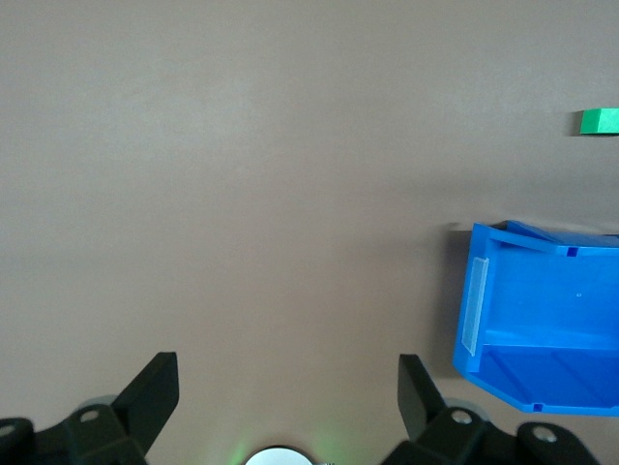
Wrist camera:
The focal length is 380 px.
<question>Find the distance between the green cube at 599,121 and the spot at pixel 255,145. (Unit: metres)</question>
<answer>0.493 m</answer>
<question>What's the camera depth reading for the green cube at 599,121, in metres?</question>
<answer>Close to 0.521 m.</answer>
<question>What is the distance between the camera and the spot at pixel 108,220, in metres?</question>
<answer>Its depth is about 0.610 m.</answer>
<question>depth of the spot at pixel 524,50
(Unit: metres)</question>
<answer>I'd estimate 0.534 m.</answer>
